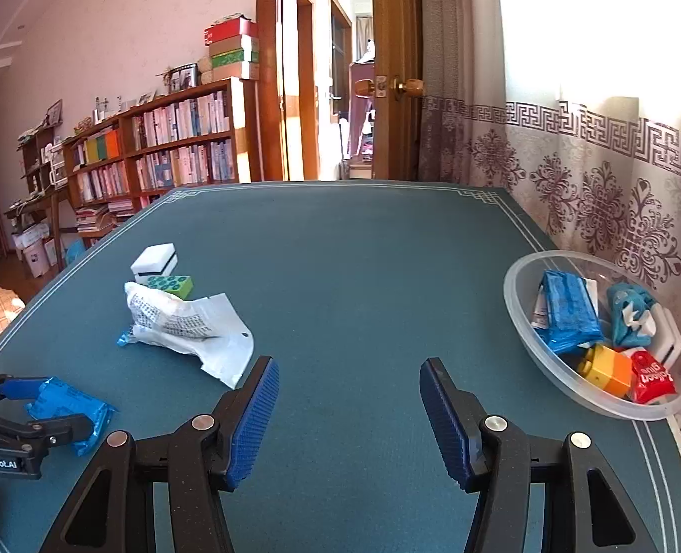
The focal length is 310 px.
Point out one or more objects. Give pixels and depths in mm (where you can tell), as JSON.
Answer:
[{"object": "patterned curtain", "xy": [621, 183]}, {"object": "bookshelf", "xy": [162, 154], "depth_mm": 1417}, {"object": "teal felt table", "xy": [372, 269], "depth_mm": 332}, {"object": "clear bowl", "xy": [521, 313]}]

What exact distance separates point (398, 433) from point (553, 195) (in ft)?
1.329

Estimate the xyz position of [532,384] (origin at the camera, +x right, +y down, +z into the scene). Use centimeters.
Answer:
(14.4, 8.1, 18.8)

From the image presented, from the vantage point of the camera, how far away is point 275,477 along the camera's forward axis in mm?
148

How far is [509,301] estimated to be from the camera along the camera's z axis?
8.66 inches

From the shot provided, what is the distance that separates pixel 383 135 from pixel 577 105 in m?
0.488

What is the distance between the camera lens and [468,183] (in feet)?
2.874

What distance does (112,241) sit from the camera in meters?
0.447

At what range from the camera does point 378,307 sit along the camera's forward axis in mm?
277

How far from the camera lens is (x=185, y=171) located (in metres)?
1.446

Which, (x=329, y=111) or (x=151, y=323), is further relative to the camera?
(x=329, y=111)

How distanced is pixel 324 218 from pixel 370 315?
8.98 inches

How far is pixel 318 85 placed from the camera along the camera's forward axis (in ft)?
7.863

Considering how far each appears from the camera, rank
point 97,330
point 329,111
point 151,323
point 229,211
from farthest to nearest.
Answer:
point 329,111 > point 229,211 > point 97,330 > point 151,323

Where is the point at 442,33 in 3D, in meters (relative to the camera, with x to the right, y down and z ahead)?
(0.327, -0.799, 0.729)

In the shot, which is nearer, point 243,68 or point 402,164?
point 402,164

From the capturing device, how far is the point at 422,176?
995mm

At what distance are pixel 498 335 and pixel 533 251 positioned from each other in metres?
0.194
